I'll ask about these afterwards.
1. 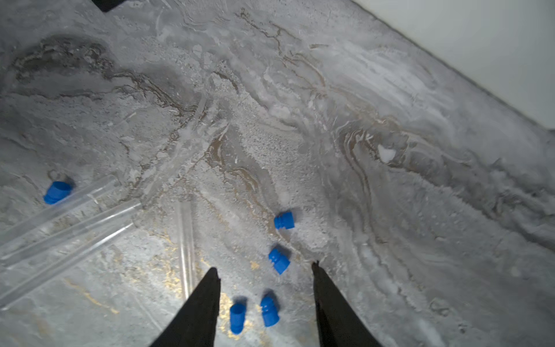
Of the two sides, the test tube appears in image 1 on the left.
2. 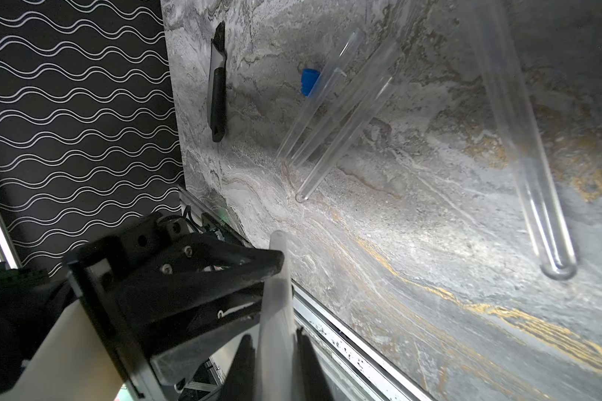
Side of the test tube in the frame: right.
